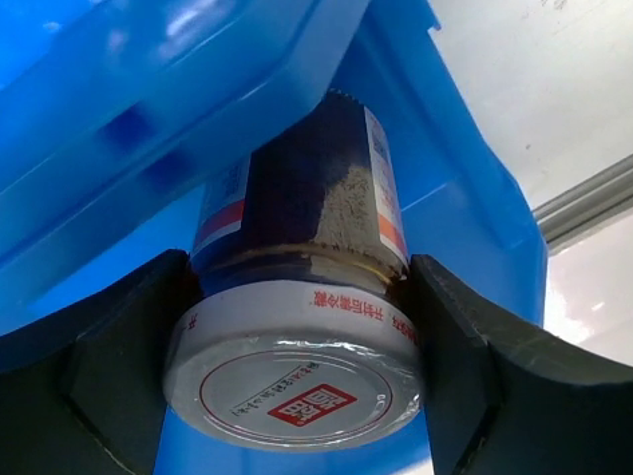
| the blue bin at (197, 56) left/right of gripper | left |
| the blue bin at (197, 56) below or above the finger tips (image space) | above |
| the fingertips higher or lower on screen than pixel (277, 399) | higher |
